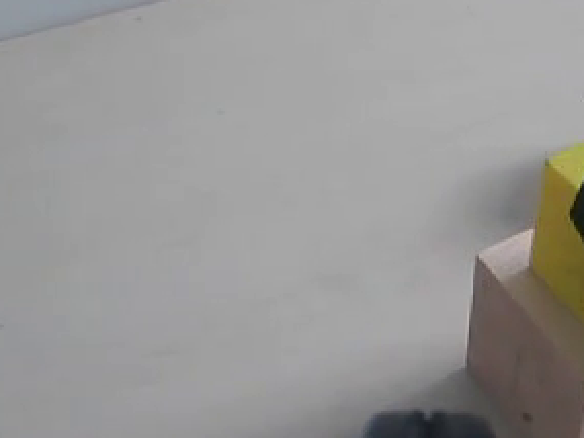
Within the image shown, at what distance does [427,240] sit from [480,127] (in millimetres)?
99

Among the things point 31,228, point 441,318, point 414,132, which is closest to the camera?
point 441,318

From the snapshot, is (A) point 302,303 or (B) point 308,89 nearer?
(A) point 302,303

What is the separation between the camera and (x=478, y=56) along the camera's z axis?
63.3 centimetres

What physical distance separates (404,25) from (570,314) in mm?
329

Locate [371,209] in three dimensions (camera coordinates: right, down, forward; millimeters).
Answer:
(43, -5, 539)

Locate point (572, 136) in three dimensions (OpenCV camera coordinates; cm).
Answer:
(16.3, -4.9, 57.3)

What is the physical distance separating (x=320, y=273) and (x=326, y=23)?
21.9 centimetres

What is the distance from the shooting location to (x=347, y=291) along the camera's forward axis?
0.499 m

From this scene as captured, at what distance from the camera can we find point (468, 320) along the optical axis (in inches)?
17.35

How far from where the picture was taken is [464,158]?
56.4 centimetres

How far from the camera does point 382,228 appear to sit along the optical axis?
528 millimetres

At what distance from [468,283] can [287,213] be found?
105 millimetres

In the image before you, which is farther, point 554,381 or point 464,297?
point 464,297

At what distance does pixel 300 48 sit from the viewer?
64.4cm

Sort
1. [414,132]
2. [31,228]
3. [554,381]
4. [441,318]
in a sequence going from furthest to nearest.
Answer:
[414,132], [31,228], [441,318], [554,381]

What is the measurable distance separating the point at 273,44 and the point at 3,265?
22.4 cm

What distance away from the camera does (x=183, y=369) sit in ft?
1.550

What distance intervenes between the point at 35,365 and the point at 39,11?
0.269 m

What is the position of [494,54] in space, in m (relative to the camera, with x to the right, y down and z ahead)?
(0.129, -0.105, 0.632)

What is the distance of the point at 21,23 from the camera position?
0.660 metres

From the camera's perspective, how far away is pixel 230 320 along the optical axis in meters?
0.491

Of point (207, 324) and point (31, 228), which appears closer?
point (207, 324)
